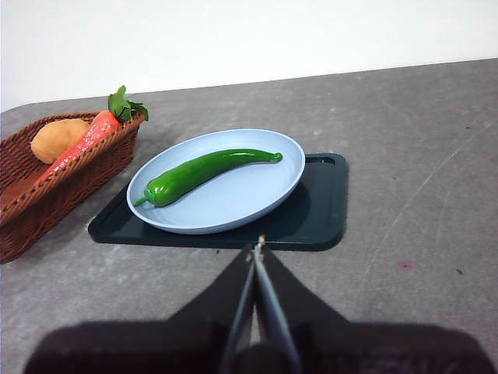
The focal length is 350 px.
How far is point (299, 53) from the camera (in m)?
0.700
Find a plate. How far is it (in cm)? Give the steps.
Pixel: (246, 192)
Edges: (127, 204), (304, 160)
Size in pixels = sqrt((304 - 127)^2 + (204 - 160)^2) = 182 px
Real size ≈ 19.1 cm
Depth = focal length * real size / size in pixels = 350 * 19.1 / 182 = 36.7 cm
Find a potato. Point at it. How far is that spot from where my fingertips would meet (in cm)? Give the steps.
Where the fingertips would meet: at (258, 270), depth ≈ 12.3 cm
Potato: at (57, 135), depth ≈ 48.1 cm
Ahead = object depth - fingertip depth = 48.1 - 12.3 = 35.8 cm
Right of the fingertips ≈ -27.0 cm
Down from the fingertips ≈ -9.8 cm
Distance = sqrt(ahead^2 + right^2 + down^2) = sqrt(35.8^2 + (-27.0)^2 + (-9.8)^2) = 45.9 cm
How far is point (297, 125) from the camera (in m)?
0.530
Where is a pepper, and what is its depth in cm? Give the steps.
Pixel: (180, 179)
Edges: (142, 196), (261, 150)
Size in pixels = sqrt((261 - 142)^2 + (196 - 150)^2) = 128 px
Real size ≈ 14.7 cm
Depth = focal length * real size / size in pixels = 350 * 14.7 / 128 = 40.2 cm
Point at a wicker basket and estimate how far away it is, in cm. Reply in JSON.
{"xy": [32, 208], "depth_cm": 36.0}
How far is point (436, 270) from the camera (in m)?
0.263
